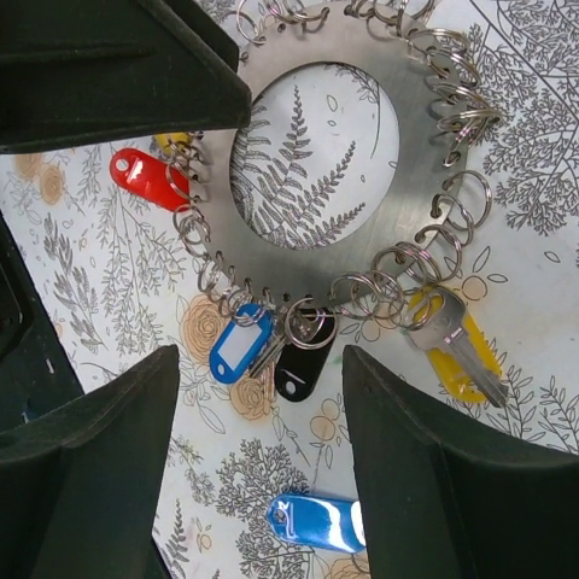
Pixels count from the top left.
[request] Quick one: tapping the blue tag near (313, 521) to move it nearer the yellow-tagged key near (454, 379). left or right side, as seen in the image?
[reply] left
[request] Would pulling the yellow-tagged key near (454, 379) toward the blue tag near (313, 521) mean dragging it to the left in the image?
[reply] yes
